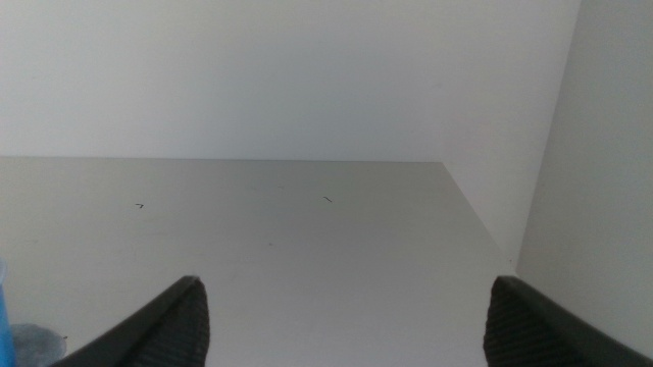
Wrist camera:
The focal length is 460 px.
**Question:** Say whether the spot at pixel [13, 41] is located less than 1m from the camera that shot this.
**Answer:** Yes

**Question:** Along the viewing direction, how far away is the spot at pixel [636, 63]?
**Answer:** Approximately 49.8cm

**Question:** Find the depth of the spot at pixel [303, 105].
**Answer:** Approximately 63.7cm

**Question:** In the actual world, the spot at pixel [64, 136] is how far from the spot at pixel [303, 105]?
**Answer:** Approximately 33.5cm

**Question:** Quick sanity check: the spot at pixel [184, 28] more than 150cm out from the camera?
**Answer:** No

